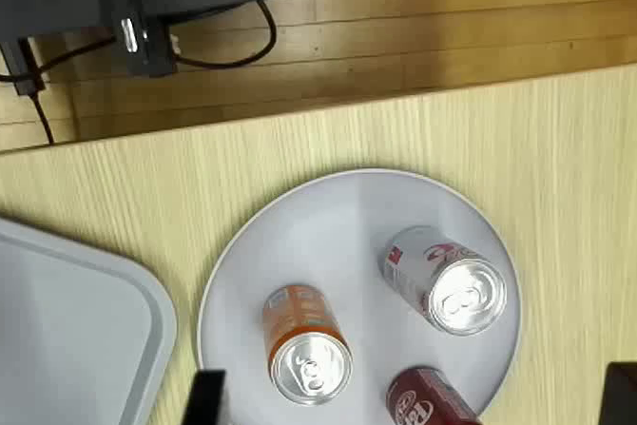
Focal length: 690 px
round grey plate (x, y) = (327, 204)
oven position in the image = Not in view.
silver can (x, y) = (416, 262)
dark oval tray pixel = No dark oval tray in this image.
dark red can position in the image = (427, 409)
